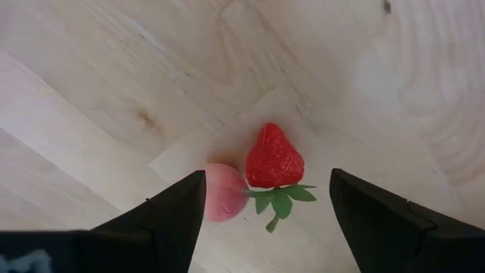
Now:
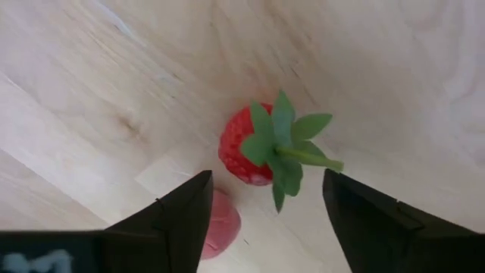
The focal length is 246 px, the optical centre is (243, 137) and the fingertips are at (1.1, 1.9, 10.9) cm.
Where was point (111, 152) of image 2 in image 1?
[128, 142]
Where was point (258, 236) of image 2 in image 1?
[258, 217]
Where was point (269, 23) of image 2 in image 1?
[264, 34]
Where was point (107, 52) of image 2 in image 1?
[132, 56]
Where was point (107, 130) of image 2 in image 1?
[126, 121]
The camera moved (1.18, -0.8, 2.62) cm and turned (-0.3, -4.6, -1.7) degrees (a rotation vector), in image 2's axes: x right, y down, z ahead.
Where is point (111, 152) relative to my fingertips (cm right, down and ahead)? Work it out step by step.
In image 1: (128, 142)
Lens distortion: small
Corrected for the turn = (128, 142) rotated by (0.3, 4.6, 1.7) degrees = (151, 138)
Parallax in x = 151 − 111 = 40 px
Pixels from centre = 151 − 243 = -92 px
Depth = (focal length × move right − pixels from centre × move ahead) / parallax = (246 × 1.18 − (-92) × 2.62) / 40 = (290.28 − (-241.04)) / 40 = 531.32 / 40 = 13.3 cm
Right of the camera = (x − centre x) × depth / focal length = (111 − 243) × 13.3 / 246 = -7.1 cm
Down from the camera = (y − centre y) × depth / focal length = (152 − 137) × 13.3 / 246 = 0.8 cm
Offset = (right, down, depth) − fingertips = (-7.1, 0.8, 13.3) − (1.1, 1.9, 10.9) = (-8.2, -1.1, 2.4) cm
Between the fingers? no
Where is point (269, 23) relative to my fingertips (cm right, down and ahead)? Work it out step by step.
In image 1: (264, 34)
Lens distortion: small
Corrected for the turn = (264, 34) rotated by (0.3, 4.6, 1.7) degrees = (287, 32)
Parallax in x = 287 − 269 = 18 px
Pixels from centre = 287 − 243 = 44 px
Depth = (focal length × move right − pixels from centre × move ahead) / parallax = (246 × 1.18 − 44 × 2.62) / 18 = (290.28 − 115.28) / 18 = 175 / 18 = 9.7 cm
Right of the camera = (x − centre x) × depth / focal length = (269 − 243) × 9.7 / 246 = 1.0 cm
Down from the camera = (y − centre y) × depth / focal length = (23 − 137) × 9.7 / 246 = -4.5 cm
Offset = (right, down, depth) − fingertips = (1.0, -4.5, 9.7) − (1.1, 1.9, 10.9) = (-0.1, -6.4, -1.2) cm
Between the fingers? no
